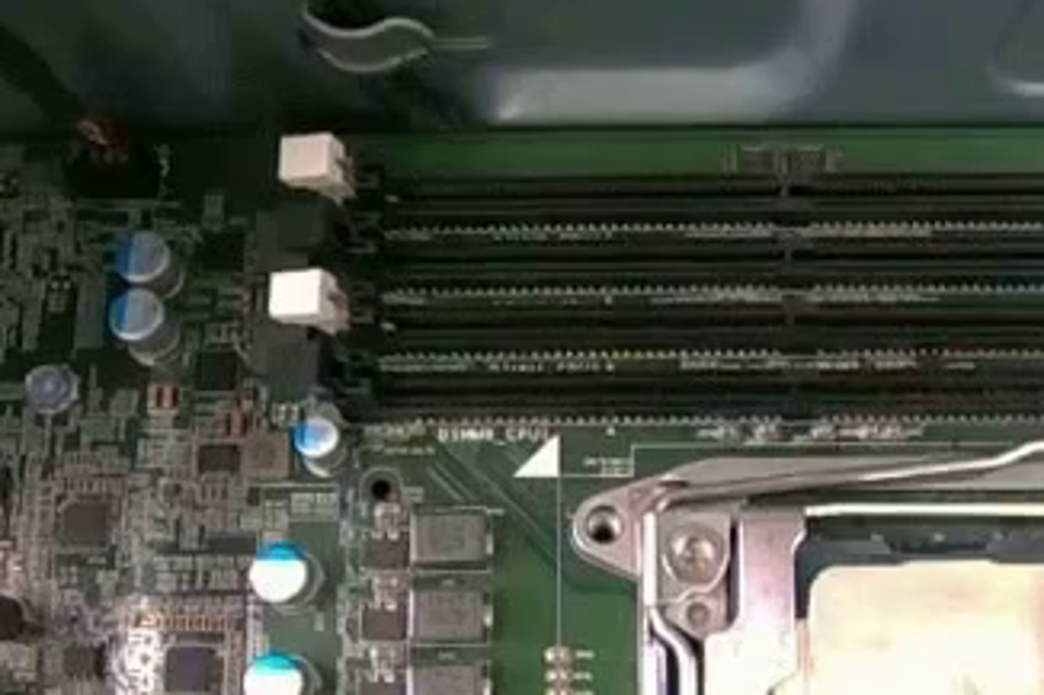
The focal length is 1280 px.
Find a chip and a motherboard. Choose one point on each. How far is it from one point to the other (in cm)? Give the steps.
Chip: pixel (449, 539), depth ≈ 17.6 cm
Motherboard: pixel (302, 462), depth ≈ 18.5 cm
Difference across the image ≈ 2.5 cm
Depth difference = 18.5 − 17.6 = 0.9 cm
Distance = √(difference across the image² + depth difference²) = √(2.5² + 0.9²) = 2.7 cm
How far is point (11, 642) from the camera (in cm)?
18.0
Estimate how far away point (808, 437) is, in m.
0.184
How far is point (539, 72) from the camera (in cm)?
19.1
